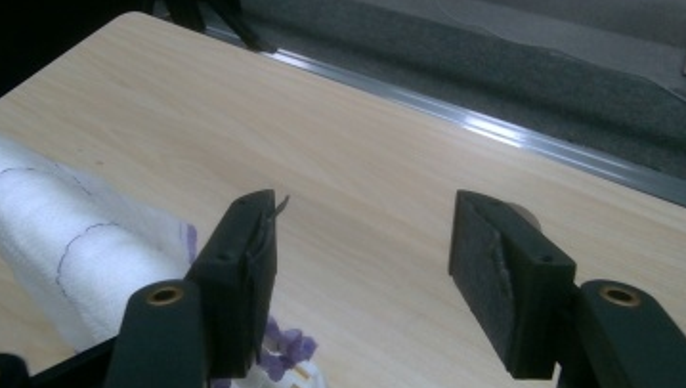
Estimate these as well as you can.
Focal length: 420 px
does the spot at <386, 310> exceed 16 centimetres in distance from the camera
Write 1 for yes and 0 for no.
1
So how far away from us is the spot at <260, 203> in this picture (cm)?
9.1 centimetres
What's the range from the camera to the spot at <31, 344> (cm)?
29.9 centimetres
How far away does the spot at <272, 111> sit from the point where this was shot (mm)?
423 millimetres
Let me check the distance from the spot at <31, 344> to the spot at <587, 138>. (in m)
1.301 metres
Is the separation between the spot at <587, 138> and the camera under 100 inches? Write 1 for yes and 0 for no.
1
